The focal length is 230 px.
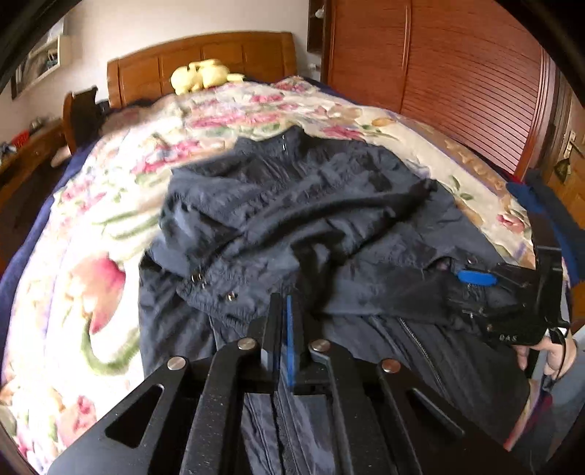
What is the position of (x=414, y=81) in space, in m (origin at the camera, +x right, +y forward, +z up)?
(0.594, 0.710, 0.769)

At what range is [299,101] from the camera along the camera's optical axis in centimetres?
87.0

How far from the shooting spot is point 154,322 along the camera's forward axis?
192 millimetres

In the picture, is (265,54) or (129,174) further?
(265,54)

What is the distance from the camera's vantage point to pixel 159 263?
24.2 centimetres

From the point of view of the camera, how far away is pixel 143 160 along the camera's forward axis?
0.490 m

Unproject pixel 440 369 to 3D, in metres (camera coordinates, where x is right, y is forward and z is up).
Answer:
(0.145, 0.153, -0.115)

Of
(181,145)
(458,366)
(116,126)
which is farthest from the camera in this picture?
(116,126)

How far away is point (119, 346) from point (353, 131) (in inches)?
29.55

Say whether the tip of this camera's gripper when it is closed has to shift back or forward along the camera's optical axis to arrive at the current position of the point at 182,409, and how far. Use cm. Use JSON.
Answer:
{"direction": "back", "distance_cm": 8.0}

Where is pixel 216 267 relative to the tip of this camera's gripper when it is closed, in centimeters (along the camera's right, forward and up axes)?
(-7.6, 10.7, 1.3)

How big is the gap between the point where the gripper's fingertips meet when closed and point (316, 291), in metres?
0.087

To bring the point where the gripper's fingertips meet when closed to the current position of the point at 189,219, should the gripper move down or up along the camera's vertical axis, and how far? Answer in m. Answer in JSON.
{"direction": "up", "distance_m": 0.071}

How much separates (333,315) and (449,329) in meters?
0.130

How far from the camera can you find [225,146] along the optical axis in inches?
20.50

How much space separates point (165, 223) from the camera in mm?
271

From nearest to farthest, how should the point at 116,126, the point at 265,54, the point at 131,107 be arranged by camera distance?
the point at 116,126 → the point at 131,107 → the point at 265,54

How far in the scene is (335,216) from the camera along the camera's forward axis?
0.944ft

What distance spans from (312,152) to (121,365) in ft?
1.591

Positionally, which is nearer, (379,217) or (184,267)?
(184,267)

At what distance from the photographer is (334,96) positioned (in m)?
1.058

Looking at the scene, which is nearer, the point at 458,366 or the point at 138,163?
the point at 458,366

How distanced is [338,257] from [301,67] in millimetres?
1929

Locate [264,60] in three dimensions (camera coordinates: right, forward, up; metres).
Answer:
(-0.169, 1.257, 1.402)

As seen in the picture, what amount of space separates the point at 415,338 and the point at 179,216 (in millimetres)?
316

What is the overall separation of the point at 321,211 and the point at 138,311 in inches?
10.15

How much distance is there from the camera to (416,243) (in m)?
0.280
